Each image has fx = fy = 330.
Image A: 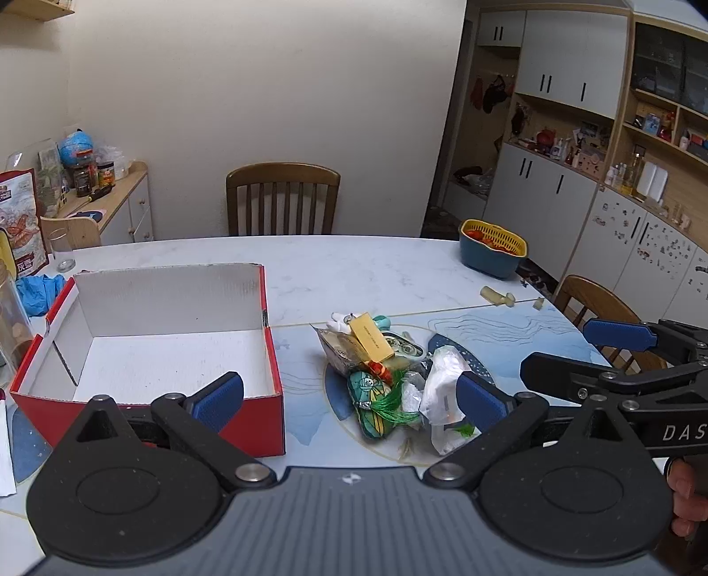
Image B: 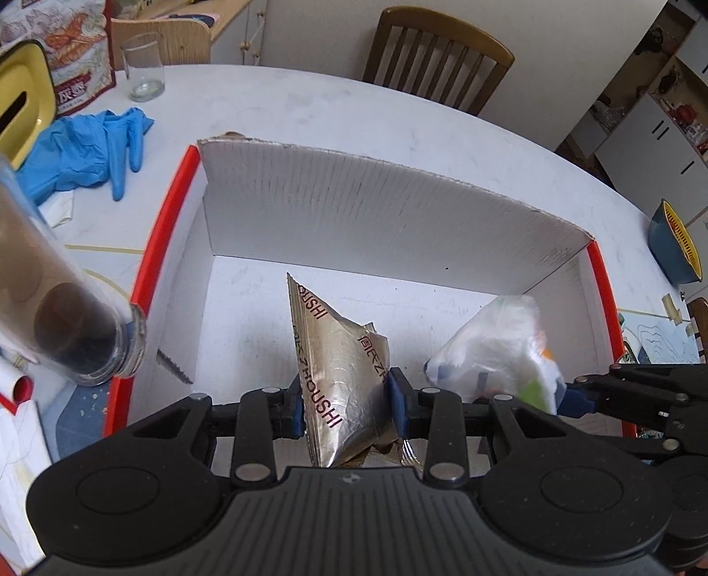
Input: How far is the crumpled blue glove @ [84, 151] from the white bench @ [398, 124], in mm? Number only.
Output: 353
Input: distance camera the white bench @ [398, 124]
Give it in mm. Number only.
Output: 370
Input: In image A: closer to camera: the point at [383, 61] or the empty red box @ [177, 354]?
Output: empty red box @ [177, 354]
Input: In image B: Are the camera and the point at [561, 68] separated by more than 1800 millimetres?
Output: no
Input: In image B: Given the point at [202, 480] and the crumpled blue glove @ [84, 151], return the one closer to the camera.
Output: point at [202, 480]
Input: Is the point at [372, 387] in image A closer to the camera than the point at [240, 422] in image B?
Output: no
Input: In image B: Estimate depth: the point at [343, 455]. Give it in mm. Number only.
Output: 108
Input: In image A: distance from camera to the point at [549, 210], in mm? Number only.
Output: 2048
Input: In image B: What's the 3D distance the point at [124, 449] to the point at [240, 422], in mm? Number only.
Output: 33
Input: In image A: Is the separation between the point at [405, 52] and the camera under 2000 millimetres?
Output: yes
